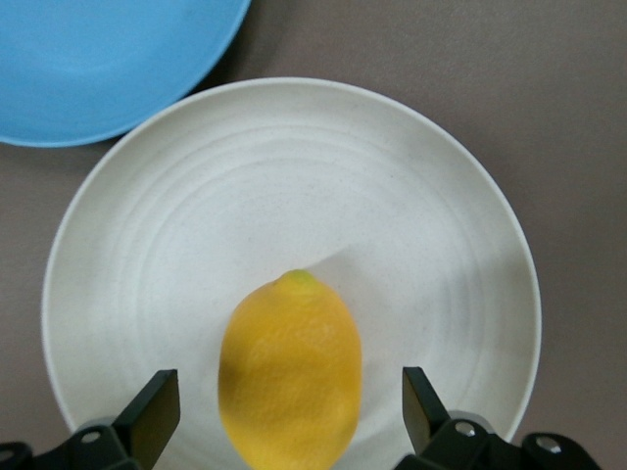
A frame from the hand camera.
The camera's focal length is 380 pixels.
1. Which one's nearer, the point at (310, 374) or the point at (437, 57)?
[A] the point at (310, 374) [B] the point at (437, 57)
A
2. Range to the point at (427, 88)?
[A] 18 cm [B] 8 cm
A
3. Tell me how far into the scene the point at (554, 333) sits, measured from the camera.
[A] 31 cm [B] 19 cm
B
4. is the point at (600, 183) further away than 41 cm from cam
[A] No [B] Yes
A
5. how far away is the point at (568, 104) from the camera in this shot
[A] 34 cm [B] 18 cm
B
